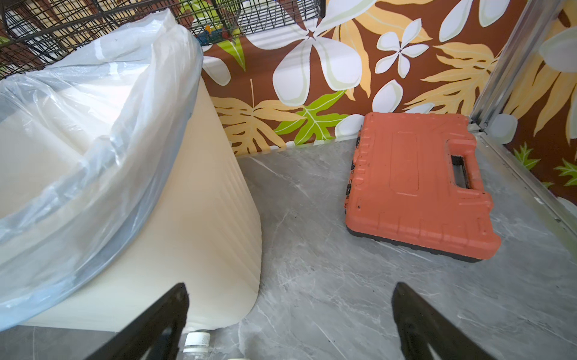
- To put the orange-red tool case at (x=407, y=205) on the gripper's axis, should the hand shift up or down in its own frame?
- down
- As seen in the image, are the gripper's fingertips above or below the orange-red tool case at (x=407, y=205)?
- below
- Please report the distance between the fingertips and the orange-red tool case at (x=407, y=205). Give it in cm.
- approx. 27.5 cm
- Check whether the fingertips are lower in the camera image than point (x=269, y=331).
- no
